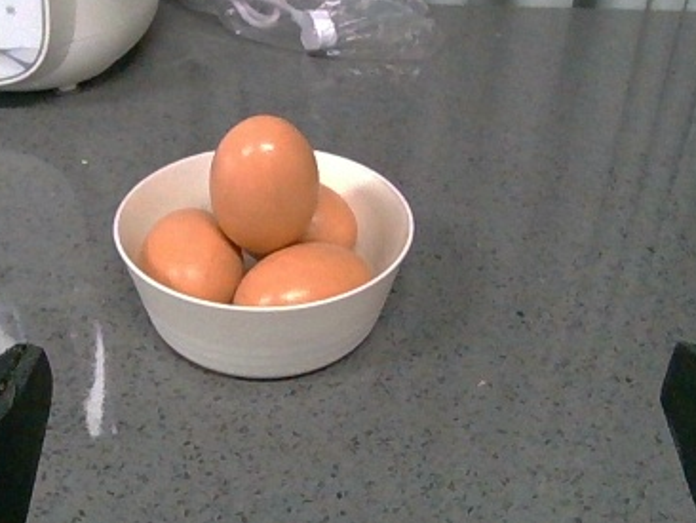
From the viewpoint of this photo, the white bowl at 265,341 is 26.9 centimetres away.
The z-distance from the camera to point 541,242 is 37.9 centimetres.
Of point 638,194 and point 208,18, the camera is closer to point 638,194.
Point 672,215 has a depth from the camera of 40.8 centimetres.
